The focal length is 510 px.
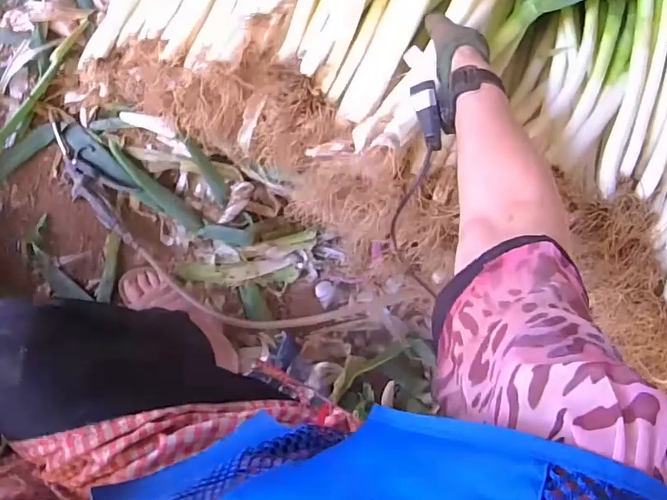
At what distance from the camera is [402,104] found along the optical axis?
611mm

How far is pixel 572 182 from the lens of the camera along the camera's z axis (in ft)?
1.951

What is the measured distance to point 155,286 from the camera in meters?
0.815

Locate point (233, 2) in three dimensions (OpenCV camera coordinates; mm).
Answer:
(-133, -371, 691)

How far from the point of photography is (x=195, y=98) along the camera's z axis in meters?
0.686

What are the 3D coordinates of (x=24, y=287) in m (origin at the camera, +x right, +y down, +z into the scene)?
(-0.540, 0.071, 0.781)

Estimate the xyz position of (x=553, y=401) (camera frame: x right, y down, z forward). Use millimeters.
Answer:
(95, 61, 192)

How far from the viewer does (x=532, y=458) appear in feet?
0.575

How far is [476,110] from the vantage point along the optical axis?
17.82 inches

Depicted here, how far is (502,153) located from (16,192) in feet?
2.653

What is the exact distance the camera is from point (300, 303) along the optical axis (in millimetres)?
917

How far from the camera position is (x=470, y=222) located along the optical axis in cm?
38.7

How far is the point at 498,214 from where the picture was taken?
14.52 inches

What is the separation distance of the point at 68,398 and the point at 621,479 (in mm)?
466
